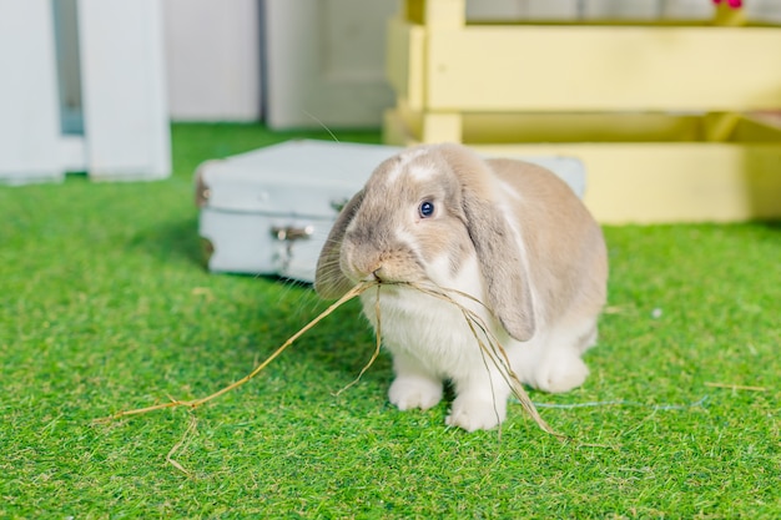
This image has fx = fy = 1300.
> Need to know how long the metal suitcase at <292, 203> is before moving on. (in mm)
317
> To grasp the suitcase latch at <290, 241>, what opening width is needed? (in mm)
31
